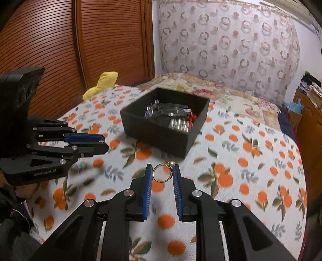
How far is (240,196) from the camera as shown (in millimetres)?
142

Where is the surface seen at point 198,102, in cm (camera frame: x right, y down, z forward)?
(7.9, -6.0, 26.1)

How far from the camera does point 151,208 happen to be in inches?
5.64

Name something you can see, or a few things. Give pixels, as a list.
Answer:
- gold ring (162, 172)
- wooden slatted door (58, 48)

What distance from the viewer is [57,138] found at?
0.460ft

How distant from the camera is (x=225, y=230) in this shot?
5.4 cm

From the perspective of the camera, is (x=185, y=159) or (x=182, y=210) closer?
(x=182, y=210)

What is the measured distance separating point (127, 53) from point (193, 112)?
1.051 metres

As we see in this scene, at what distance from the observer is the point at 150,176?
0.102 metres

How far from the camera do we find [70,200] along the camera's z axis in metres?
0.142

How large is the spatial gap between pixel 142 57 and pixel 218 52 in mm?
1208

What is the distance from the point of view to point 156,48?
1.969 meters

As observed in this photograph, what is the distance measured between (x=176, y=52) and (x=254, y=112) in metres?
1.654

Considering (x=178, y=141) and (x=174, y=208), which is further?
(x=178, y=141)

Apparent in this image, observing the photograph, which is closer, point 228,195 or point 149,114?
point 228,195

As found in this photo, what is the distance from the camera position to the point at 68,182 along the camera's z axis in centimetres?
16.7

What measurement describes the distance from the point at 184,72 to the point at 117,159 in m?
2.183

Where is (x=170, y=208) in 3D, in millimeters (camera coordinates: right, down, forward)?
(12, 100, 143)
